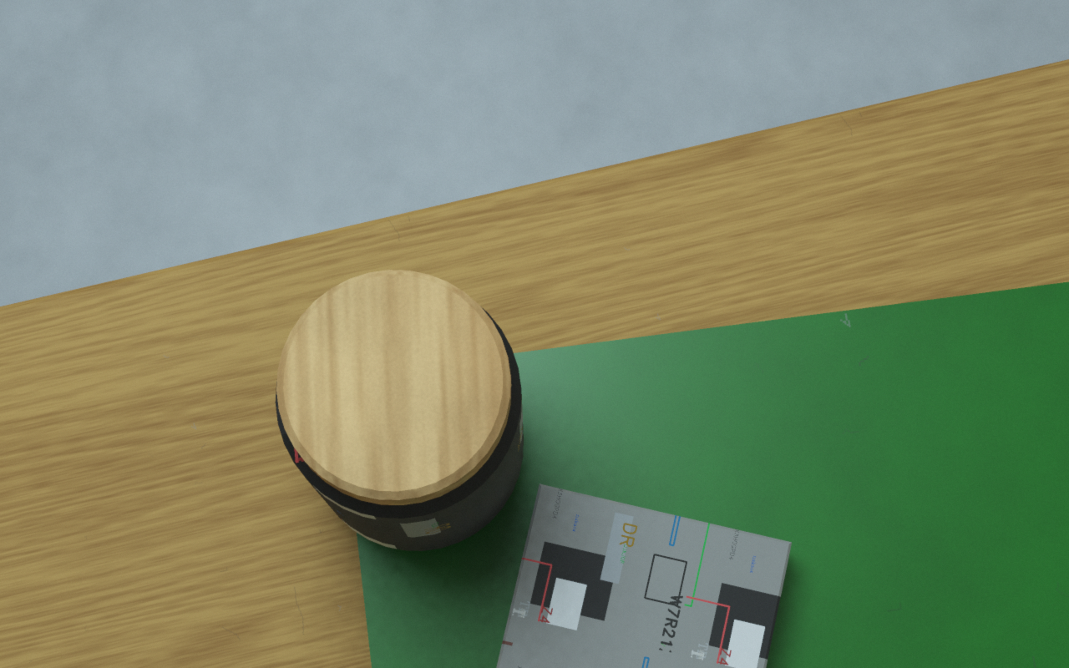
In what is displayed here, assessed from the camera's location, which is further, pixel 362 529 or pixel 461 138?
pixel 461 138

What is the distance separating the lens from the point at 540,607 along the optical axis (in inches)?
23.11

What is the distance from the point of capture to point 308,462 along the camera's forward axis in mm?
504

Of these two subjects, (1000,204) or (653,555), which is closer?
(653,555)

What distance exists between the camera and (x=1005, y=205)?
637 mm

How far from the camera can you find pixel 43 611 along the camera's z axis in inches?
24.02

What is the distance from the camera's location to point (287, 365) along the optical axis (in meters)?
0.508

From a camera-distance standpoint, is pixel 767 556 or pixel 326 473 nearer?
pixel 326 473

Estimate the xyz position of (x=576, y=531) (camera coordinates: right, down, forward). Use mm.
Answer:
(13, 60, 592)

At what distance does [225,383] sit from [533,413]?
0.099m

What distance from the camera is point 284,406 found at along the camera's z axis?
0.506 m

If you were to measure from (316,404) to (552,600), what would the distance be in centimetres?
11.9

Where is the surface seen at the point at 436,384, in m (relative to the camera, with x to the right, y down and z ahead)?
(-0.025, 0.013, 0.507)

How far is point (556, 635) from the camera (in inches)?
23.04

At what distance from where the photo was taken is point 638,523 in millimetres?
592

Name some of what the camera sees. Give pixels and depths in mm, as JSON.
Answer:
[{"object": "jar", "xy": [402, 408], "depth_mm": 506}]

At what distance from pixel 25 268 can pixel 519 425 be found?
0.811 m

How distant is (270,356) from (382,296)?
124 millimetres
